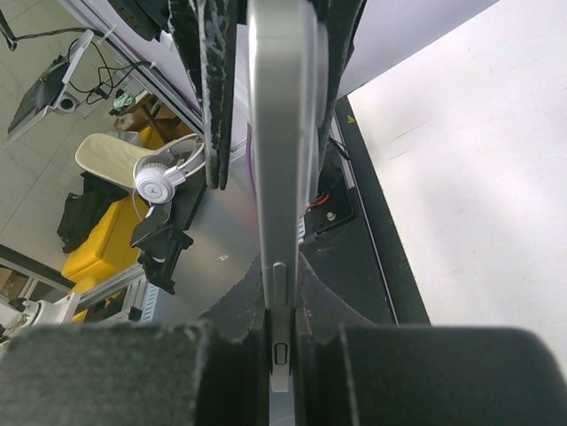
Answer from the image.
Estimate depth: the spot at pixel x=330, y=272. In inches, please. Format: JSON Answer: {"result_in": 19.1}
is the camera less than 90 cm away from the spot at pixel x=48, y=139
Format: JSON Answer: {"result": false}
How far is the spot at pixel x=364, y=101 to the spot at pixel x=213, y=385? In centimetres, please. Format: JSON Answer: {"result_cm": 70.7}
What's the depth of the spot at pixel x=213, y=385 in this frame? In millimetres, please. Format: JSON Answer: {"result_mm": 41}
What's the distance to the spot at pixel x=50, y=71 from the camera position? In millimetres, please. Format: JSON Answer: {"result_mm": 637}
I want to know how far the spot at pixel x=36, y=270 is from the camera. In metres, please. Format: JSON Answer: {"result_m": 2.054}
